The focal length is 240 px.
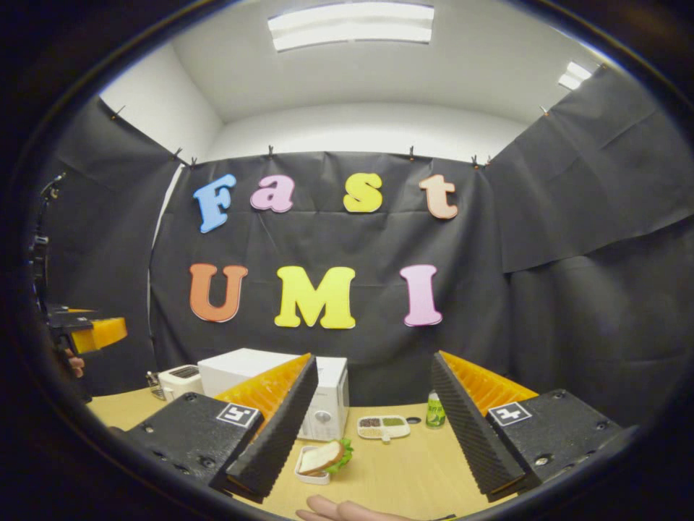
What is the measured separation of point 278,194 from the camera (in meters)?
1.115

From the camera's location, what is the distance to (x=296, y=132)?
5.954 feet

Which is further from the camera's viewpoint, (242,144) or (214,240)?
(242,144)

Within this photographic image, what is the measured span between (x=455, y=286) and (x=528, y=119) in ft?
9.630

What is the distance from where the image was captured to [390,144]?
1690 mm

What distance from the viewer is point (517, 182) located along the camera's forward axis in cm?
81.8

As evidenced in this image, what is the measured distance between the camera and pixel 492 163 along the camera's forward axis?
3.349 ft

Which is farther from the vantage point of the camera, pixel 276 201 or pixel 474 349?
pixel 276 201

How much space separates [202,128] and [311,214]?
75.36 inches

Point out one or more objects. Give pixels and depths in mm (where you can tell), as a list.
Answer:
- closed microwave (328, 398): 481 mm
- tabletop (408, 470)
- sandwich (324, 457)

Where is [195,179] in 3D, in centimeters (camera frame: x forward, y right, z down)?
(104.8, -89.5, -52.9)

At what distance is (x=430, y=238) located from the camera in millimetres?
1030

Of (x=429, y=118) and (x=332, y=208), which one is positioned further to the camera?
(x=429, y=118)

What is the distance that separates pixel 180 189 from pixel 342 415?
143.5cm

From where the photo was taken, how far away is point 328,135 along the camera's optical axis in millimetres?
1765

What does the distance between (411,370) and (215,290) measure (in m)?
0.972

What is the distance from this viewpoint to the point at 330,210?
43.89 inches

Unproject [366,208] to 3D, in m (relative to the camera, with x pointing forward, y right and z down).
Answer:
(1.102, 0.094, -0.287)
